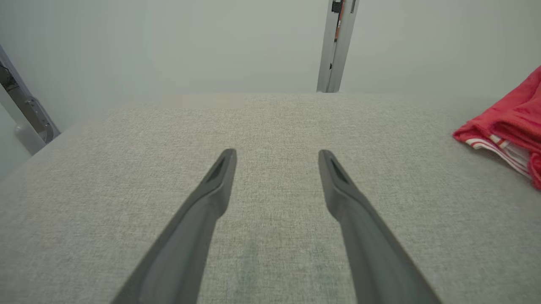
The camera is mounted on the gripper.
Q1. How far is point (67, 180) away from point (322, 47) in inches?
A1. Roughly 24.9 inches

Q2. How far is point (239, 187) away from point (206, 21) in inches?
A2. Roughly 21.7 inches

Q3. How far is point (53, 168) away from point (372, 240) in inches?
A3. Roughly 12.6 inches

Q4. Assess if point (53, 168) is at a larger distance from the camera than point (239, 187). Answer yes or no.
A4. Yes

